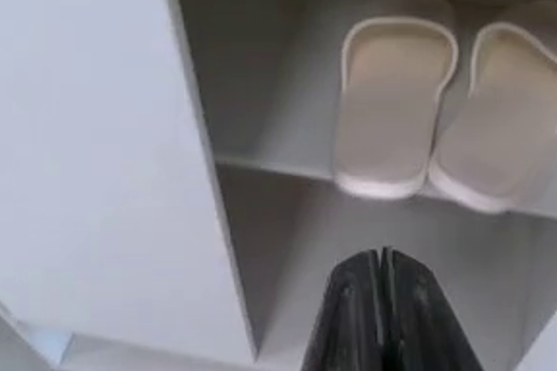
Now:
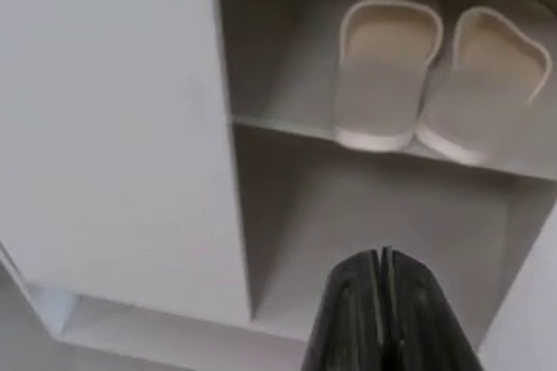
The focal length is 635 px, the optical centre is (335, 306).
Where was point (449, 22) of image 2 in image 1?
[465, 41]
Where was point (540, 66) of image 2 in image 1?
out of view
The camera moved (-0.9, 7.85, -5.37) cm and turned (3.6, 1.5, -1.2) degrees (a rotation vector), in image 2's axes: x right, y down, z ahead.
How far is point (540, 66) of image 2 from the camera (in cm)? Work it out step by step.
Match in image 1: out of view, so can't triangulate
Estimated depth ~ 56.3 cm
